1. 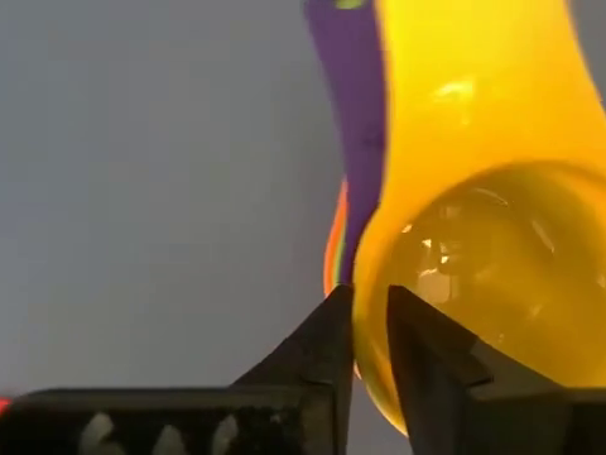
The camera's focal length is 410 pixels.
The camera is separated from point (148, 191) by 15.5 centimeters.
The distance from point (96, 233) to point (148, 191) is 2.4 centimeters.
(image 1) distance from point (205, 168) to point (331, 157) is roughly 4.7 centimeters
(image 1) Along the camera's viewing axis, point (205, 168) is 15.5 centimeters out.
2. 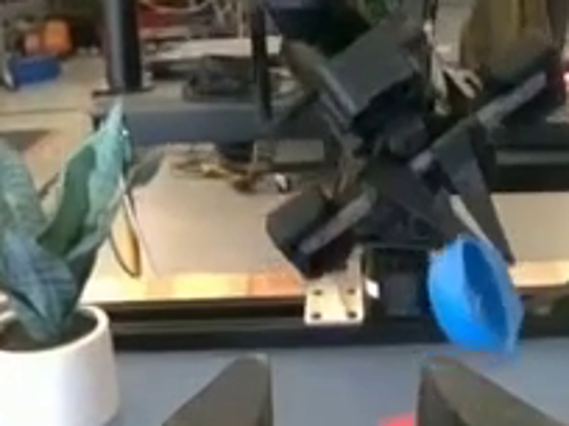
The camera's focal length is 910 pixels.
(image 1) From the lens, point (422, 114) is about 8.8 centimeters away.
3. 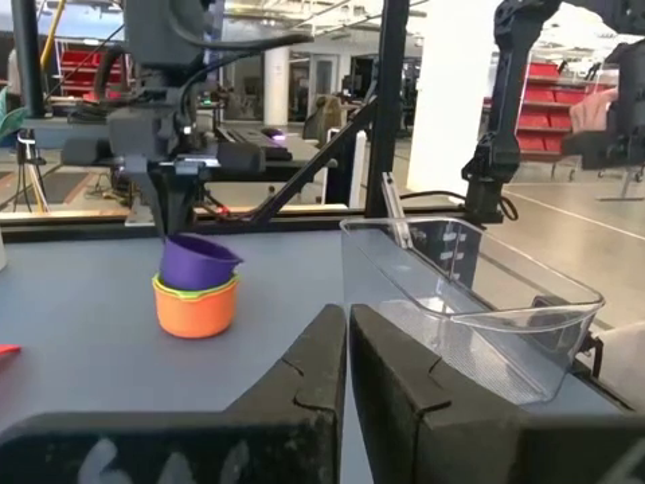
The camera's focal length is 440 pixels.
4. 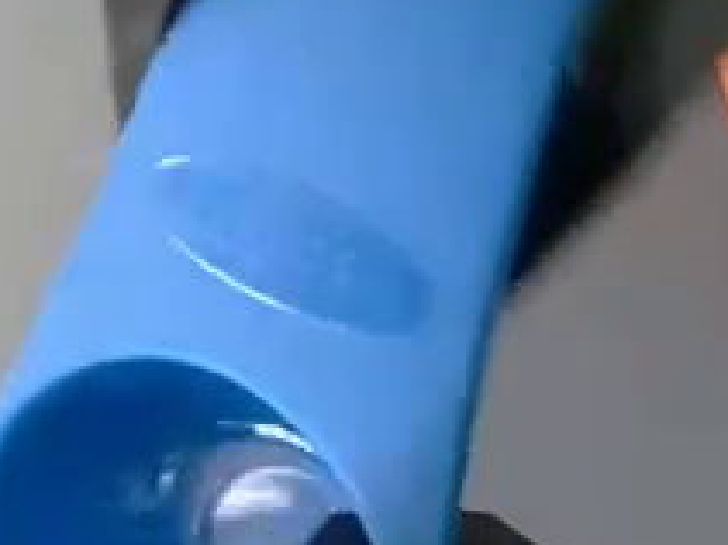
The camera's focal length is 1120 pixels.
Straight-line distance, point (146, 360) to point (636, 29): 4.7 centimeters.
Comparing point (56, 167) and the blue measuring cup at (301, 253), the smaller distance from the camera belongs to the blue measuring cup at (301, 253).
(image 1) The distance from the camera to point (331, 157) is 15.5 centimeters.
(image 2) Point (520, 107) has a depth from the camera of 52.3 centimeters.
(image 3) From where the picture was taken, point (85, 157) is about 39.1 centimeters away.
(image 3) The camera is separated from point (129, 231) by 68.9 centimeters.
